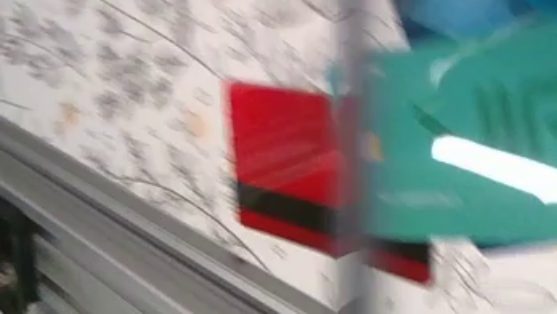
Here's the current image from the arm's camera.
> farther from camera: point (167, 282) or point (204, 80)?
point (167, 282)
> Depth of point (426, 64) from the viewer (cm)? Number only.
17.9
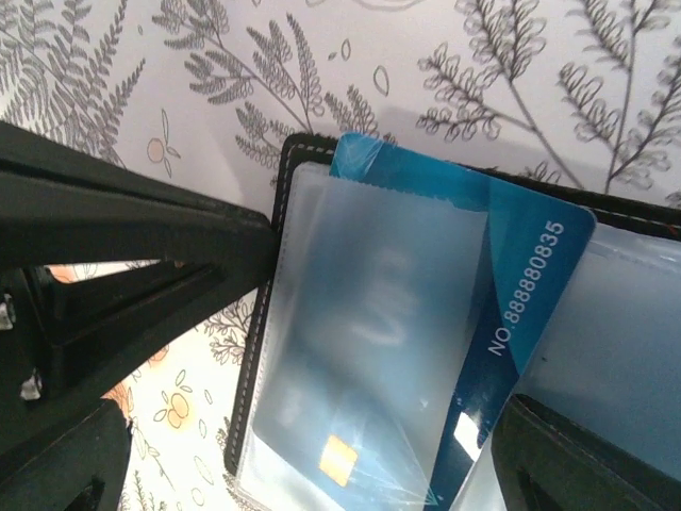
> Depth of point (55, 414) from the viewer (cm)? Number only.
9.7
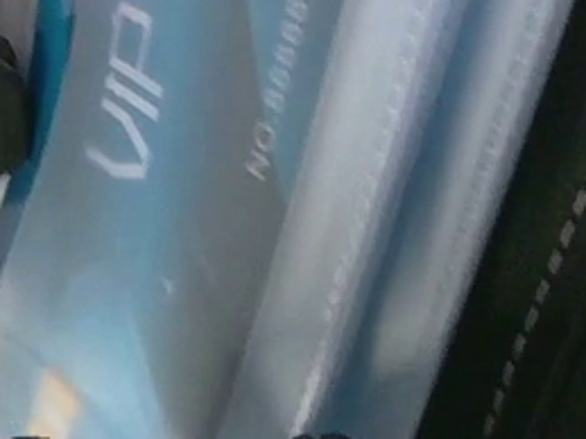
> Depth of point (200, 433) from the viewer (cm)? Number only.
10.6
